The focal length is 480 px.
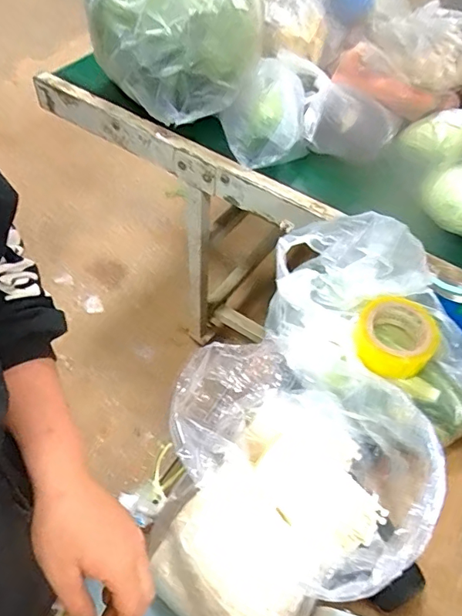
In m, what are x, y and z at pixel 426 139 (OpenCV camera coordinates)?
(0.374, -0.322, 0.938)

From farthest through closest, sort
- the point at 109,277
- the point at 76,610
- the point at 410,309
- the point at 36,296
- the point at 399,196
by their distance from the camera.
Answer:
1. the point at 109,277
2. the point at 399,196
3. the point at 410,309
4. the point at 36,296
5. the point at 76,610

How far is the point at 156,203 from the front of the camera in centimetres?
197.6

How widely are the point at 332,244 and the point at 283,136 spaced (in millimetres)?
333

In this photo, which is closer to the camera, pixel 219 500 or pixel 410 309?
pixel 219 500

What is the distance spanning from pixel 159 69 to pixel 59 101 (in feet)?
1.225

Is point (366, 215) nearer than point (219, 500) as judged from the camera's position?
No

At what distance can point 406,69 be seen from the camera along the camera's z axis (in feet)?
3.109

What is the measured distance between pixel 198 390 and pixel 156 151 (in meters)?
0.712

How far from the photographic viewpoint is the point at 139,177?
81.39 inches

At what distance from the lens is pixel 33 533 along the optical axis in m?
0.382

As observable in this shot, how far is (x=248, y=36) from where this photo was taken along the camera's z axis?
3.182 ft

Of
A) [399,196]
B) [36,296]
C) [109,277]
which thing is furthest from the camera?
[109,277]

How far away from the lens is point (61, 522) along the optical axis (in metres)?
0.381

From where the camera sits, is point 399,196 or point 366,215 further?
point 399,196

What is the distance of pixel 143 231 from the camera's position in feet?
6.221

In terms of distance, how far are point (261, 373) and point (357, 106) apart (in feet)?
2.203

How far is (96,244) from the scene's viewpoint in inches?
75.26

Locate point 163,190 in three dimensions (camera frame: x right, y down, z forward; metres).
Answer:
(-0.273, -0.477, 1.986)

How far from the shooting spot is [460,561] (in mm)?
587

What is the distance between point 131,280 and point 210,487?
1369mm

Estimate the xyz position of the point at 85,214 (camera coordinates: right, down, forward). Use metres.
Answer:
(-0.597, -0.379, 1.996)

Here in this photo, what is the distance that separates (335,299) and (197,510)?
40.7 cm
